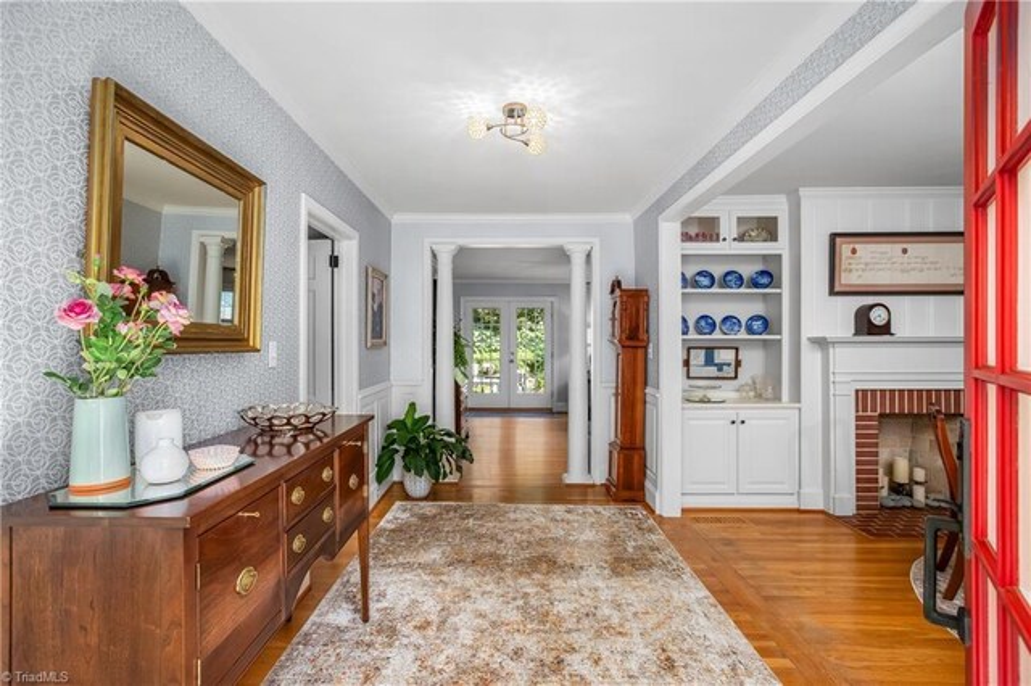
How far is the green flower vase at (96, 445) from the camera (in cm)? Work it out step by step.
Edge pixels: (99, 396), (99, 492)
Actual size ≈ 20.9 cm
Size in the image = 492 − 396 = 96 px
Focal length ≈ 520 px
Distance from the camera = focal length × actual size ÷ size in the image = 520 × 20.9 ÷ 96 = 113.2 cm
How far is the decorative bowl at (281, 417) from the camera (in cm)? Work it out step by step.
Edge pixels: (238, 416), (336, 411)
Actual size ≈ 35.1 cm
Size in the image = √((336 − 238)² + (416 − 411)²) = 98 px
Distance from the camera = focal length × actual size ÷ size in the image = 520 × 35.1 ÷ 98 = 186.2 cm
